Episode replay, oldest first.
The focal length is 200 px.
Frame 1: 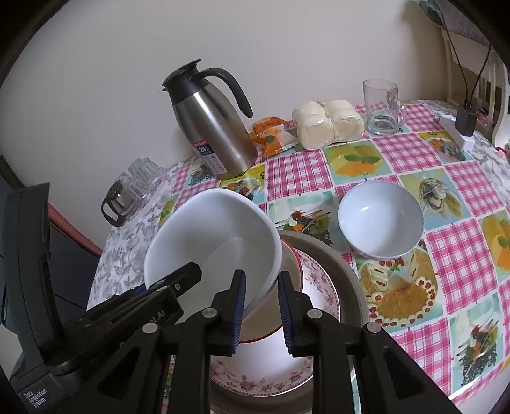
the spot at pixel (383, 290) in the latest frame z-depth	20.1 cm.
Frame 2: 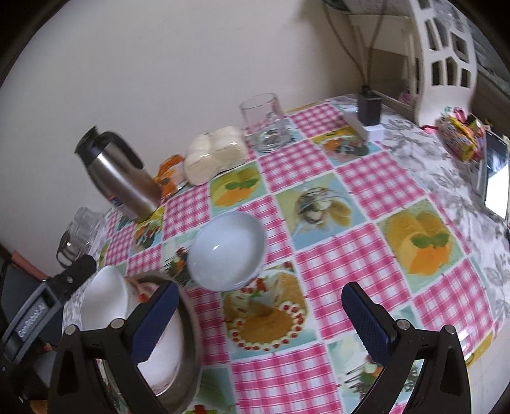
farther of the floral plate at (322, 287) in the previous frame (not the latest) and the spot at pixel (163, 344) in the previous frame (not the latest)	The floral plate at (322, 287) in the previous frame (not the latest).
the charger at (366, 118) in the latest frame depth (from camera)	30.3 cm.
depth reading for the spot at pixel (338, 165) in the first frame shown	33.7 cm.
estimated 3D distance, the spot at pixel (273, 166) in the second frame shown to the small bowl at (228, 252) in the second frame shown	19.8 cm.
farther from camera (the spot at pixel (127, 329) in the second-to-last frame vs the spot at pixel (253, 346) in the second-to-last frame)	The spot at pixel (253, 346) in the second-to-last frame.
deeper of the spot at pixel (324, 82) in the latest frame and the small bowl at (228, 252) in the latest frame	The spot at pixel (324, 82) in the latest frame.
